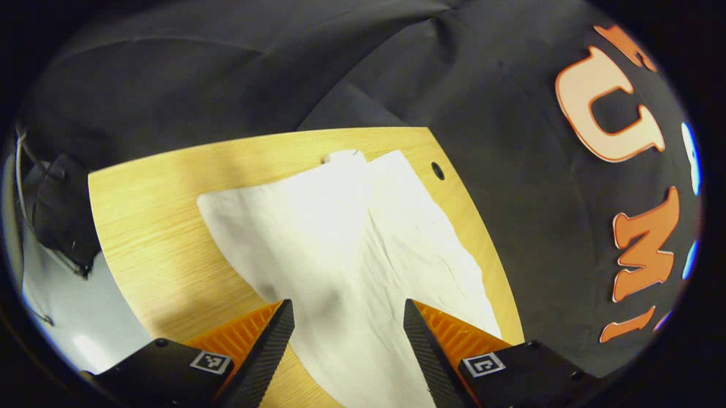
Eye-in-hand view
1. At what distance from the camera does the surface at (203, 342) appear?
0.070 meters
2. At what distance from the camera does the surface at (200, 245) appear?
0.163 meters
3. At what distance from the camera does the surface at (495, 199) appear?
0.634 meters
4. At what distance from the camera does the surface at (438, 250) appear?
0.403 meters
5. At what distance from the camera does the surface at (421, 243) appear?
0.379 meters
